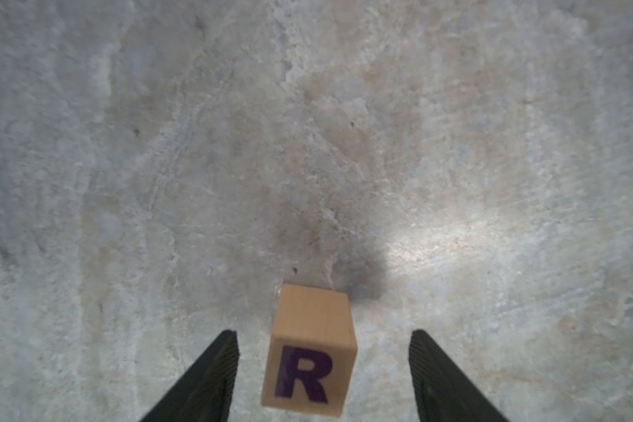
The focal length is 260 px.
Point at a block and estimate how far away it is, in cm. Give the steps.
Location: (313, 342)
Edge pixels: (270, 343), (355, 357)
Size in pixels = sqrt((355 - 270)^2 + (357 - 343)^2) = 86 px
Actual size: about 2.8 cm
Depth = focal length * actual size / size in pixels = 260 * 2.8 / 86 = 8.5 cm
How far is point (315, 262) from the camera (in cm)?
11.2
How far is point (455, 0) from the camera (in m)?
0.093
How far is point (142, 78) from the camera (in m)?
0.096
